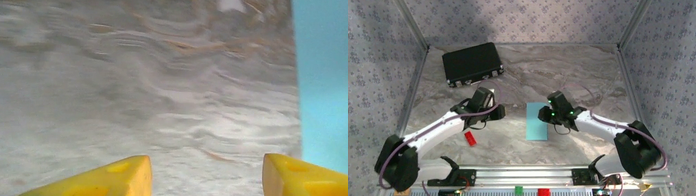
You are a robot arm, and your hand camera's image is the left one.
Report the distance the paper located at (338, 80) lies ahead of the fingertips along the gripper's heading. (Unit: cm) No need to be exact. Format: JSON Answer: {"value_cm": 14}
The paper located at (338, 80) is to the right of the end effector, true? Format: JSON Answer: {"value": true}
